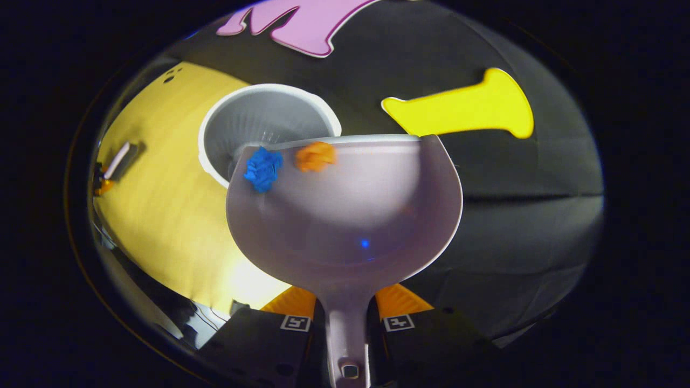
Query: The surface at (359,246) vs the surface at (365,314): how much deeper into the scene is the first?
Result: 7.3 centimetres
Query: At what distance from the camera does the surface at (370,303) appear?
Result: 9.0 centimetres
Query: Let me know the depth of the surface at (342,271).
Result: 13.8 centimetres
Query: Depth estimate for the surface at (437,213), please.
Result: 14.4 centimetres
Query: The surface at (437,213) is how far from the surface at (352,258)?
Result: 9.3 centimetres
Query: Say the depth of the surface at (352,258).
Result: 15.1 centimetres
